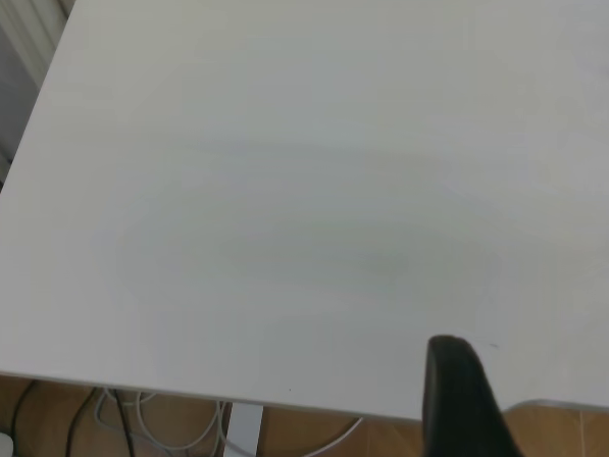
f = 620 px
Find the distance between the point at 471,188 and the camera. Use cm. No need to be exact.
The camera is 53 cm from the point at 471,188.

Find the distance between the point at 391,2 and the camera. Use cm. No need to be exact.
The camera is 63 cm from the point at 391,2.

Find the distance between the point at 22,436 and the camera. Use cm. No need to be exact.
The camera is 126 cm from the point at 22,436.

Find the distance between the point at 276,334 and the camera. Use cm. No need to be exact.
The camera is 48 cm from the point at 276,334.

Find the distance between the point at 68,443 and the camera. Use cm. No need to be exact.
The camera is 124 cm from the point at 68,443.

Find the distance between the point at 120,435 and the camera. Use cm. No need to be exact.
The camera is 124 cm from the point at 120,435.

